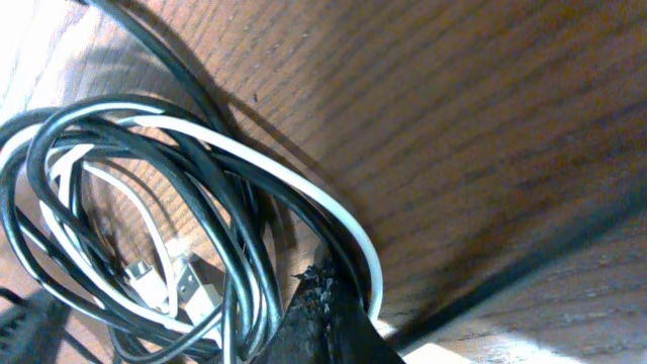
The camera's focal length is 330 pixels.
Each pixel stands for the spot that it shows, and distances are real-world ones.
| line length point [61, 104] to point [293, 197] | 4.9 inches |
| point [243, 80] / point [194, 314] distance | 3.9 inches |
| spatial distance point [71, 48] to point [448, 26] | 5.3 inches |
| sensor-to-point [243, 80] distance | 3.5 inches |
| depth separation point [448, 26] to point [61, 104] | 3.2 inches |
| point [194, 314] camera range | 5.3 inches |
